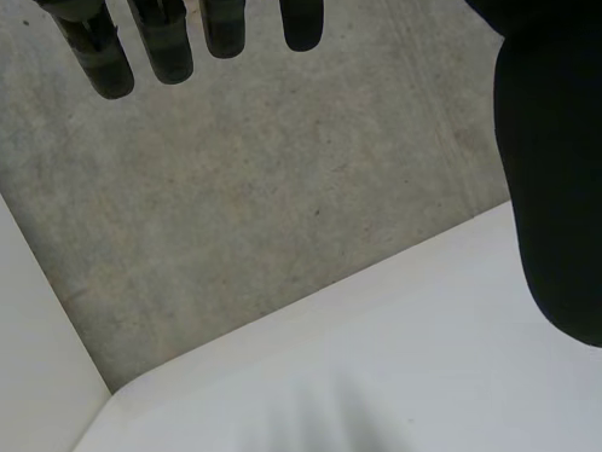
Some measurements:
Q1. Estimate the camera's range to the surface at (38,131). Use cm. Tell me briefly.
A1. In this image, the depth of the surface at (38,131) is roughly 61.5 centimeters.

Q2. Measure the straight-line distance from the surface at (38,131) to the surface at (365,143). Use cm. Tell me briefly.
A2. Straight-line distance, the surface at (38,131) to the surface at (365,143): 42.5 centimeters.

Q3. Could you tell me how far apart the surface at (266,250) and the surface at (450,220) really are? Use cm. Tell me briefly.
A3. The distance separating the surface at (266,250) and the surface at (450,220) is roughly 26.3 centimeters.

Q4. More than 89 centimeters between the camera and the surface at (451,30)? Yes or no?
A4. no

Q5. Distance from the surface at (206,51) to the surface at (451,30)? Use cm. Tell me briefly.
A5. The 3D distance between the surface at (451,30) and the surface at (206,51) comes to 33.3 centimeters.

